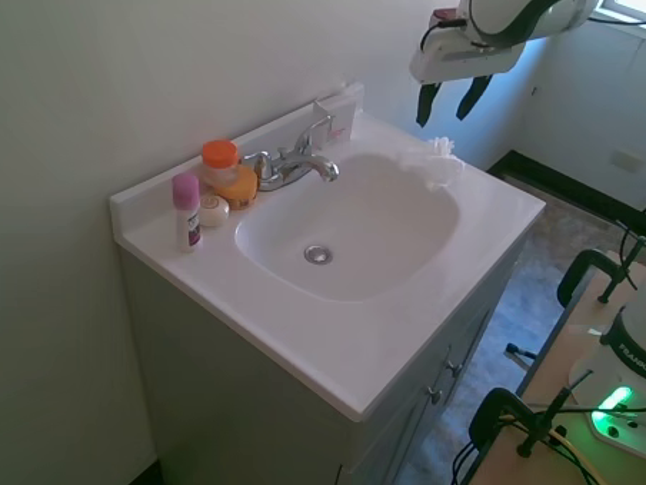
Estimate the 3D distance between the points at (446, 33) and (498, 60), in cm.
12.8
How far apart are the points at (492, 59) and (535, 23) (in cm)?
23.2
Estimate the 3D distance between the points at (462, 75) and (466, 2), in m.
0.115
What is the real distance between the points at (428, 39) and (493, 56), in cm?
13.9
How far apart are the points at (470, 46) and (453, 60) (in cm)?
3.2
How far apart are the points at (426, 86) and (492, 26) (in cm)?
21.9
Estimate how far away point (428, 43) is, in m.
0.825
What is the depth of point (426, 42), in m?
0.822
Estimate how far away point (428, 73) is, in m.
0.852
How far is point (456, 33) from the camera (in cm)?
83.5
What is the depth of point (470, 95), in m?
0.965
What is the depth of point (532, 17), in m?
0.663
